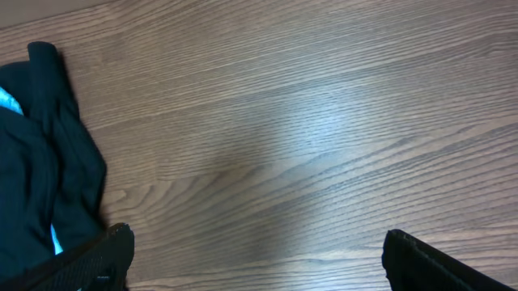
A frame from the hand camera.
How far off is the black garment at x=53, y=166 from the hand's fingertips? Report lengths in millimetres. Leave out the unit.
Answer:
332
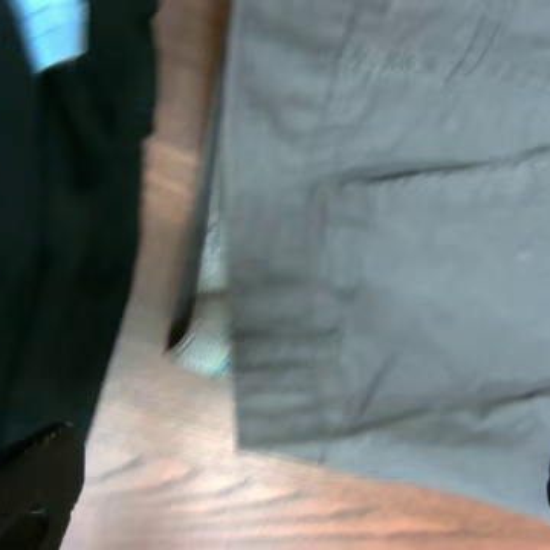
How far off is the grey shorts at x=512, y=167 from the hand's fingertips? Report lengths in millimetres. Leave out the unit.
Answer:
218
